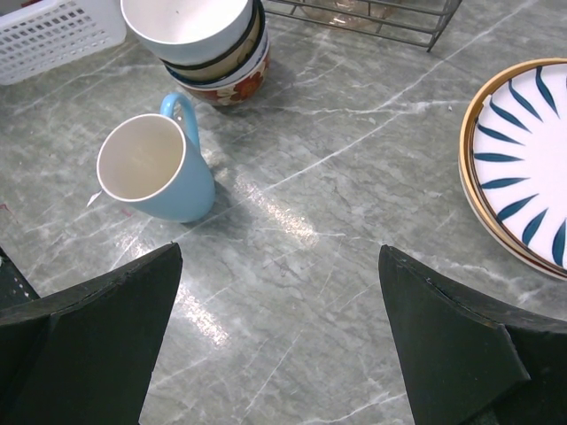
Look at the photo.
> Which sideways direction, as seen in the image, moves the gripper away from the light blue mug?
A: left
B: right
B
> Should the robot shift its gripper right or left to make more space between the gripper and the tan plate at [487, 216]?
A: left
B: right
A
